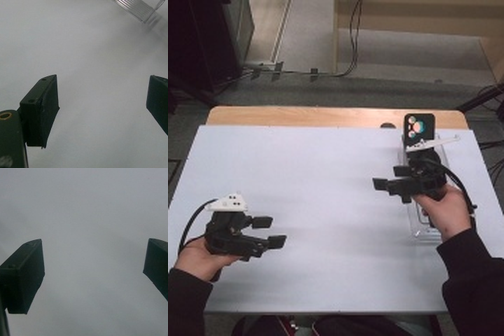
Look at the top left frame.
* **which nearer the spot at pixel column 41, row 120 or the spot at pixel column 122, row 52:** spot at pixel column 41, row 120
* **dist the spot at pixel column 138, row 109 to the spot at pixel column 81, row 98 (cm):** 8.4
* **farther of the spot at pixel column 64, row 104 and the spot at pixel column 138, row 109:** spot at pixel column 138, row 109
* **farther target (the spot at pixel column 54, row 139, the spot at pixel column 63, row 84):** spot at pixel column 63, row 84
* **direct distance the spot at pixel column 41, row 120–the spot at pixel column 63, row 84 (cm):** 12.4
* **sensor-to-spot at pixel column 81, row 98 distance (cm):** 19.5
